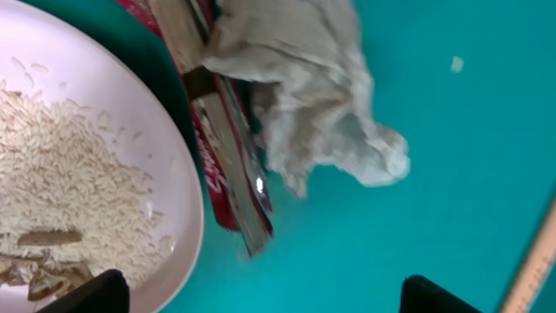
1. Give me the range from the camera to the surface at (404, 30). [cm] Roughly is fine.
16 centimetres
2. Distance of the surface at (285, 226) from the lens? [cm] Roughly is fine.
20 centimetres
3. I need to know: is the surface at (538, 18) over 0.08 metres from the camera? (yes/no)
yes
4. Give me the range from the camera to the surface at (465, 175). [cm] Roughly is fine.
19 centimetres
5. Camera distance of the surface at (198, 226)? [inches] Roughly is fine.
7 inches
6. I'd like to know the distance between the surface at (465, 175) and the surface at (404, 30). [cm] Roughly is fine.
9 centimetres
